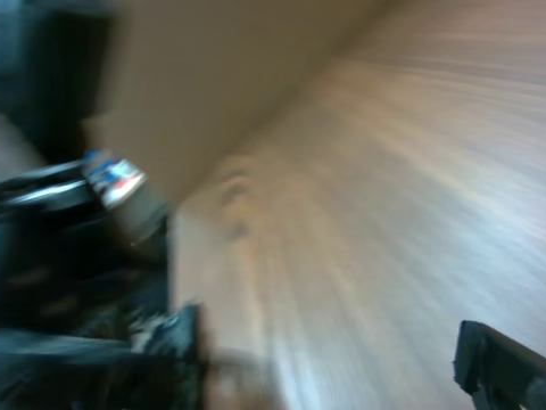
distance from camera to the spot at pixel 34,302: 151 millimeters
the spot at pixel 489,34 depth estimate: 455 millimeters
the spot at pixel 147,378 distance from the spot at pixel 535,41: 565 millimeters
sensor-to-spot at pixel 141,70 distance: 742 millimeters
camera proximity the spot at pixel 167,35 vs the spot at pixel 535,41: The spot at pixel 535,41
